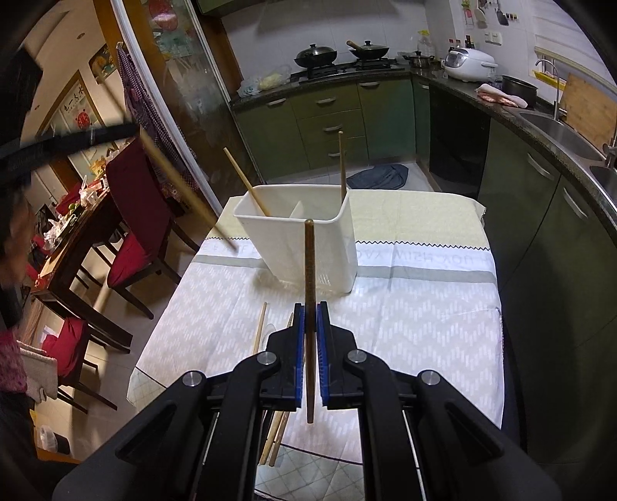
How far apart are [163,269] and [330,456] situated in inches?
49.52

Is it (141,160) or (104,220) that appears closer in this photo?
(141,160)

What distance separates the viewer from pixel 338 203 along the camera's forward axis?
0.284 m

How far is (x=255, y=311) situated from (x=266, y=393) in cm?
32.5

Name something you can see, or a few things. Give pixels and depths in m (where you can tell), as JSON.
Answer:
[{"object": "dark brown chopstick", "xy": [309, 262]}, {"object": "pale chopstick", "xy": [246, 180]}, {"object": "cloth-covered table", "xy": [424, 308], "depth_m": 0.305}, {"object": "darker chopstick", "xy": [341, 165]}]

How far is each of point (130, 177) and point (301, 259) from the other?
1.108 metres

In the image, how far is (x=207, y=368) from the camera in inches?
13.00

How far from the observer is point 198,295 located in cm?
43.6

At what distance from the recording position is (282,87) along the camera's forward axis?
54.24 inches

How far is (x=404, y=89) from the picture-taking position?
123.9 centimetres

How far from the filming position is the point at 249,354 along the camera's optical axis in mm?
332

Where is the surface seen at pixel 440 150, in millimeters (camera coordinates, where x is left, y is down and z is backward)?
(-824, -639, -1189)

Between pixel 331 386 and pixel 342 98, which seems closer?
pixel 331 386

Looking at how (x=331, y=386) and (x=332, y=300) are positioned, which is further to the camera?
(x=332, y=300)

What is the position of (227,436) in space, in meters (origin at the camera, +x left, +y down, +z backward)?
(0.020, 0.046, -0.045)

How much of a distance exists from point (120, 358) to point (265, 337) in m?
1.691

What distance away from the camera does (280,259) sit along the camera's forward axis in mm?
339

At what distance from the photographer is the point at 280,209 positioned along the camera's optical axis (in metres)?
0.327
